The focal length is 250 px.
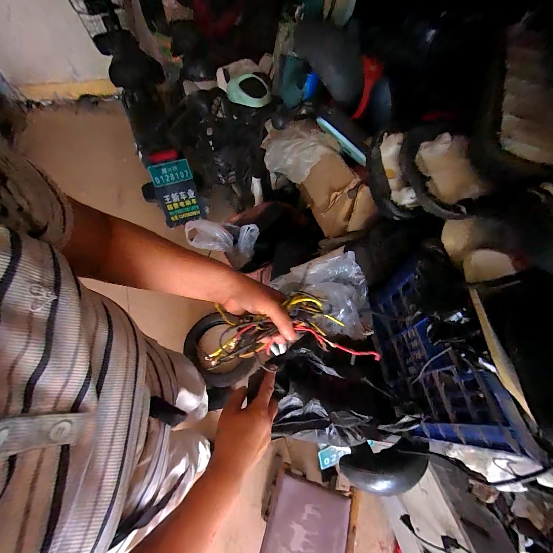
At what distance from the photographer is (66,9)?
1.391m

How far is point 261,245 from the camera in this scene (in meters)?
0.901

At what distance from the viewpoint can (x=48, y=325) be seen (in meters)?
0.190

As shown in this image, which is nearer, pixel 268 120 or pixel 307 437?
pixel 307 437

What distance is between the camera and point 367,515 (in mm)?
1048

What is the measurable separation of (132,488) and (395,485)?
1.452ft

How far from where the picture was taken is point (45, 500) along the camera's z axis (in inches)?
6.65

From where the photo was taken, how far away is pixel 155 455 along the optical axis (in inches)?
13.40

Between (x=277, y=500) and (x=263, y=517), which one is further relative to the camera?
(x=263, y=517)

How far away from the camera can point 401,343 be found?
0.504 metres

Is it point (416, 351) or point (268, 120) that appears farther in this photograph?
point (268, 120)

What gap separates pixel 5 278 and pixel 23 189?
8.7cm

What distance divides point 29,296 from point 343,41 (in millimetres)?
707

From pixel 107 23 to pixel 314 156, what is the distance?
65.04 inches

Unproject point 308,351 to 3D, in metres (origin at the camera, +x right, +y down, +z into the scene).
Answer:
(0.061, 0.143, 0.482)

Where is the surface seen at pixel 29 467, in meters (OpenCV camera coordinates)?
(-0.167, 0.129, 0.170)

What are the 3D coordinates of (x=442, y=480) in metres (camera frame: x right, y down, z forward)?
(0.404, 0.496, 0.613)

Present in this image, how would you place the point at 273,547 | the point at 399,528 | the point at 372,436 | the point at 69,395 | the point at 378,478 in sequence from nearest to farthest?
the point at 69,395
the point at 378,478
the point at 372,436
the point at 273,547
the point at 399,528

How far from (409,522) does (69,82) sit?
3073 mm

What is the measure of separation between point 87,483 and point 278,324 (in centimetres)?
24.2

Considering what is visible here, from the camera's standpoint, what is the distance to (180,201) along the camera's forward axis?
1.257m

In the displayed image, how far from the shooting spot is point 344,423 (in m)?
0.485

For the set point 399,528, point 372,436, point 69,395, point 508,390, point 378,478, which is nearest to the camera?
point 69,395
